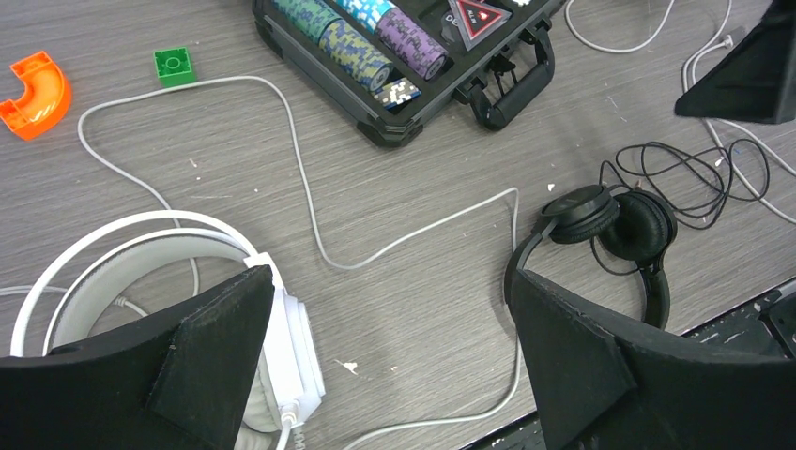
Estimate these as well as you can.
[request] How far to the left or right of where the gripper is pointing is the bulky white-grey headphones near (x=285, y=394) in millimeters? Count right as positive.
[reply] -69
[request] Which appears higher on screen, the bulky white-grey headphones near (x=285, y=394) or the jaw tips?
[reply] The jaw tips
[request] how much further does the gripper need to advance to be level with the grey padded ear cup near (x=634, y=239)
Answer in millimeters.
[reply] 157
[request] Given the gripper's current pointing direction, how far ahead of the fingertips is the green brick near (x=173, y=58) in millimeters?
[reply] 304
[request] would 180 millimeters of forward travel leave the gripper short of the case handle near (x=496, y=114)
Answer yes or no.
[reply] Yes
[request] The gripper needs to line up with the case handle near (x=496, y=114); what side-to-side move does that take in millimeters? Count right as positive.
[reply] 107
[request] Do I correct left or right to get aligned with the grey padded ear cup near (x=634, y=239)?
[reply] right
